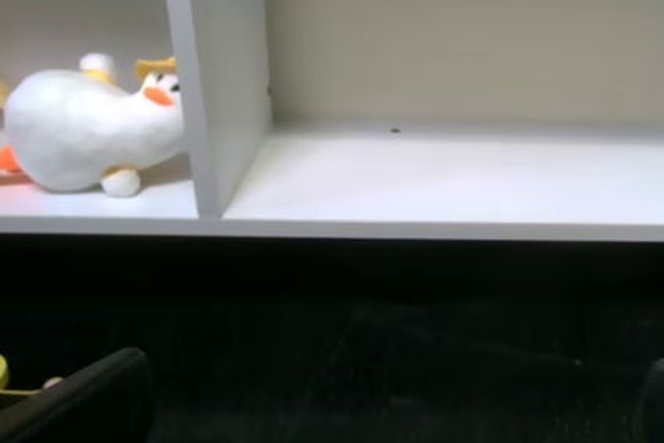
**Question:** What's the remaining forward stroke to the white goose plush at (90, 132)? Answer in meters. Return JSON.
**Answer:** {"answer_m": 0.228}

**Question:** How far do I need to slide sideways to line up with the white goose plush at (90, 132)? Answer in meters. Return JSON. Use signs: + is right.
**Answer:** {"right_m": -0.199}

